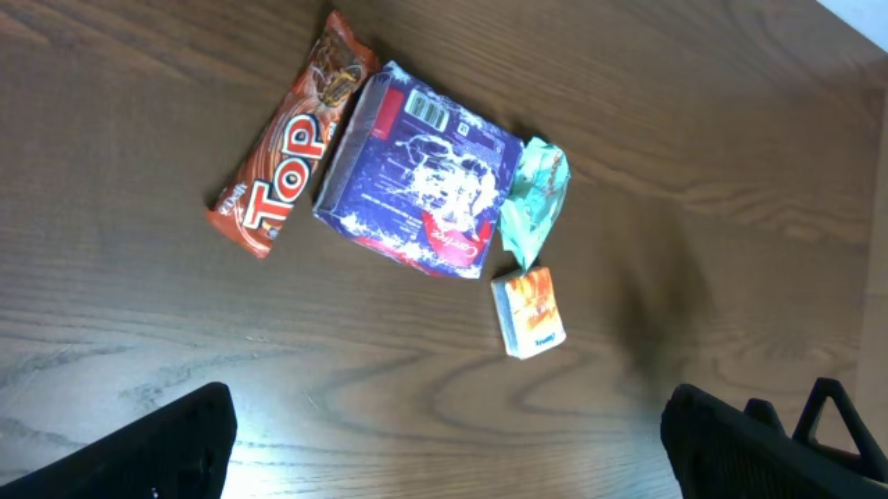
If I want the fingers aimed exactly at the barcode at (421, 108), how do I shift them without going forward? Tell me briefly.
Shift 19 mm to the left and 22 mm up.
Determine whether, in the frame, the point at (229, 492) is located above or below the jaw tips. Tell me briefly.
The point at (229, 492) appears below the jaw tips in the frame.
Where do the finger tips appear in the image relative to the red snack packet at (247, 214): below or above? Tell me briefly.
The finger tips appear below the red snack packet at (247, 214) in the image.
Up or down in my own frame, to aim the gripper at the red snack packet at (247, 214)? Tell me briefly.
Shift down.
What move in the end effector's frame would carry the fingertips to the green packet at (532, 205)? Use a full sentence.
The gripper should go 71 mm to the right, 63 mm down and 290 mm forward.
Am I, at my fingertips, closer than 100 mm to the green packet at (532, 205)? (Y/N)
N
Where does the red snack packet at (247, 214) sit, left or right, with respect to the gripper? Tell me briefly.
Confirmed: left.
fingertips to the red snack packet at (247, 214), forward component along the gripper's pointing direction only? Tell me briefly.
I'd say 211 mm.
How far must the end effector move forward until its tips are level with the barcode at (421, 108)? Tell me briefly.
Looks like 258 mm.
